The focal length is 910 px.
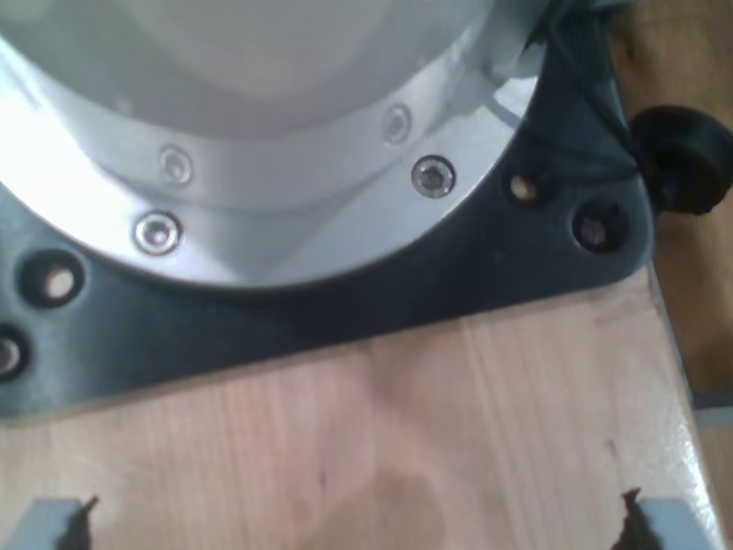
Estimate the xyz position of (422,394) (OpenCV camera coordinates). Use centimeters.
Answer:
(1.2, 2.5, 19.1)

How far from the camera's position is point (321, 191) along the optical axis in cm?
13.0

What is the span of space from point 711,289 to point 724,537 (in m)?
0.870

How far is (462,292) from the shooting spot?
0.191 meters

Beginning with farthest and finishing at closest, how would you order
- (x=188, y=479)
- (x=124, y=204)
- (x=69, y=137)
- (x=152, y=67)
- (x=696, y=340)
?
(x=696, y=340) → (x=188, y=479) → (x=124, y=204) → (x=69, y=137) → (x=152, y=67)

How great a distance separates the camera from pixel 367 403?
0.623ft

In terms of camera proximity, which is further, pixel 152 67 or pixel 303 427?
pixel 303 427

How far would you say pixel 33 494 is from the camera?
0.596 feet

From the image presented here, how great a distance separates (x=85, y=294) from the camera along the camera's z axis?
0.177 meters

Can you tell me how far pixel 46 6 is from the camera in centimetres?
7.5

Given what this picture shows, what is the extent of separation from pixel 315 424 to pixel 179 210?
7.0 centimetres

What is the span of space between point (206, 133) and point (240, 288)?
0.069 metres

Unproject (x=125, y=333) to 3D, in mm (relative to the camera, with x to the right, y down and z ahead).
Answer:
(-48, 12, 184)

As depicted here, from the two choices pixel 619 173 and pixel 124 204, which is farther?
pixel 619 173

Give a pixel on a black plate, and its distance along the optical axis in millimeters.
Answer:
(276,315), 168 millimeters

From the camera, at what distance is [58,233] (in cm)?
17.2

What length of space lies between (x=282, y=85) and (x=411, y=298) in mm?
87

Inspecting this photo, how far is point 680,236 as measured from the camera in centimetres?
101.2
